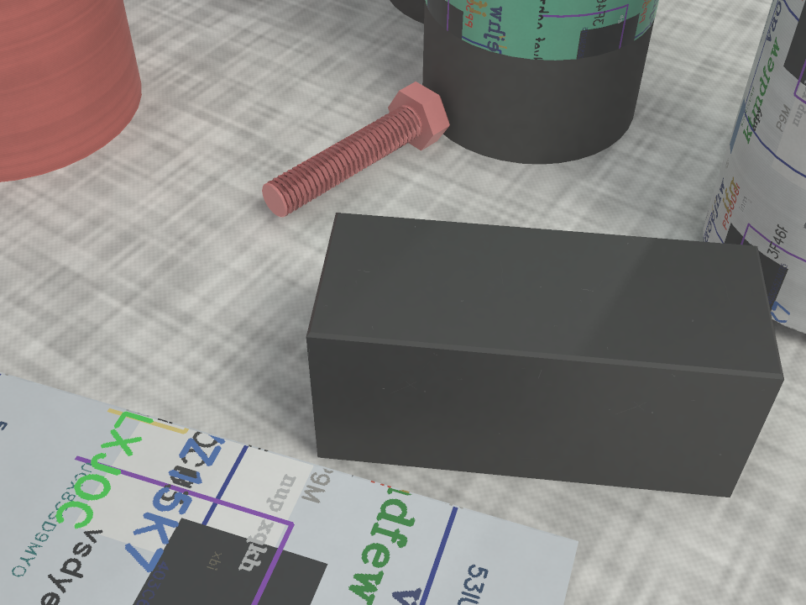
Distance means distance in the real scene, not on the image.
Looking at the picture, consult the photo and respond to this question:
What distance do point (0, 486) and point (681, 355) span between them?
14.3 centimetres

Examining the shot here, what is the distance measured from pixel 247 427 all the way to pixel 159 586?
0.07 metres

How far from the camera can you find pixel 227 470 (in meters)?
0.20

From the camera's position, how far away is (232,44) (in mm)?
376

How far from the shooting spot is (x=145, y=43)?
1.232 ft

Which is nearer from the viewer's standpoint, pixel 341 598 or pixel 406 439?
pixel 341 598

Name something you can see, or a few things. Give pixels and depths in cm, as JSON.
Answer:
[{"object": "box", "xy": [541, 353], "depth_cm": 20.8}]

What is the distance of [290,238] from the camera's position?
0.30 metres

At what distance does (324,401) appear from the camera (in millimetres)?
227

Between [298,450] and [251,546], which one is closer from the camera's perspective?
[251,546]

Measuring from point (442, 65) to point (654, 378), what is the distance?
0.15 m

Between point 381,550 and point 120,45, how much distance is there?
0.21 m

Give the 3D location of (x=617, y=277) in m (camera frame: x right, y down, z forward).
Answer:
(0.049, -0.006, 0.224)

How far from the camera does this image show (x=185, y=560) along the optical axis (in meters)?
0.19

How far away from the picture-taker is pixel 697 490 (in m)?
0.24

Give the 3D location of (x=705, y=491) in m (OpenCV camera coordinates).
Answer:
(0.073, 0.046, 0.237)

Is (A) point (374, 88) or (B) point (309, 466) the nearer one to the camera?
(B) point (309, 466)

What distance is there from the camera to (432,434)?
0.761ft
